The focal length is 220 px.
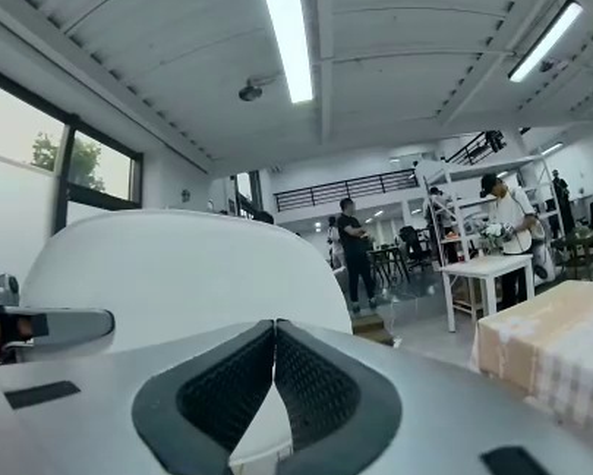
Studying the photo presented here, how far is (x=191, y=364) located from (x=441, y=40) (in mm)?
2760

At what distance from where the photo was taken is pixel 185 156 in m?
2.414

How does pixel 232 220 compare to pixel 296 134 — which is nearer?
pixel 232 220

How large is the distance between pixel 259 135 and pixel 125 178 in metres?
1.768

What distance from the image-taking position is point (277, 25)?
0.959m

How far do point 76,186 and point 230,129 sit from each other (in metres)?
1.830

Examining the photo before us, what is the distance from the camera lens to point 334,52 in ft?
5.126

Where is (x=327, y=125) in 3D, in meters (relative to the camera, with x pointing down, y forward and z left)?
(-1.378, 2.510, -0.403)

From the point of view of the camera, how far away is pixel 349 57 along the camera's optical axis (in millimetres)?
1656

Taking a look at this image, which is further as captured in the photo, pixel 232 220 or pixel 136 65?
pixel 136 65

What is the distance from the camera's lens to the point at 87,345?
145mm

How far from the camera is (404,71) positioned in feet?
6.159

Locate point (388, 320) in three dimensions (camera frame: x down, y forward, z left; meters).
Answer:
(1.127, 2.853, -1.244)

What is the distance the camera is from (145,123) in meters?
1.689

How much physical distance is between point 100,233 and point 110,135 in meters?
2.309

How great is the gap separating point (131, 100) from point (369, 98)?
2619mm

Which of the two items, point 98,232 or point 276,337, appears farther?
point 98,232

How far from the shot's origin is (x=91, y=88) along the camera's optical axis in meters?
1.070

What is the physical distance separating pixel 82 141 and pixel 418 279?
5.348 metres

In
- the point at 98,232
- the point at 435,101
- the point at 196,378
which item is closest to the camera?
the point at 196,378

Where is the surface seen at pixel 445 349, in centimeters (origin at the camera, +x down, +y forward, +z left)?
(111.7, 187.6, -145.8)

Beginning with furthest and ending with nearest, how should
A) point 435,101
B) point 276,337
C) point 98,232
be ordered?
point 435,101, point 98,232, point 276,337

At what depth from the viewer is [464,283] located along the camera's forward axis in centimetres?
245.0
